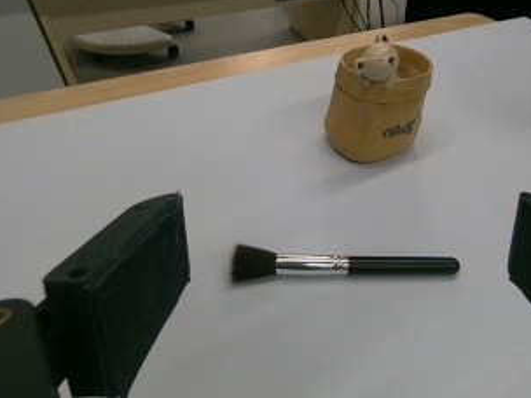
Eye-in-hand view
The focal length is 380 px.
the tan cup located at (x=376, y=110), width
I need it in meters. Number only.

0.073

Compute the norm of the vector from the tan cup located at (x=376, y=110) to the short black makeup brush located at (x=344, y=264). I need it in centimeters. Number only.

12.5

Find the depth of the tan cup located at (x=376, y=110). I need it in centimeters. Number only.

29.5

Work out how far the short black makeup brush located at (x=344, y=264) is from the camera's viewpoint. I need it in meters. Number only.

0.241

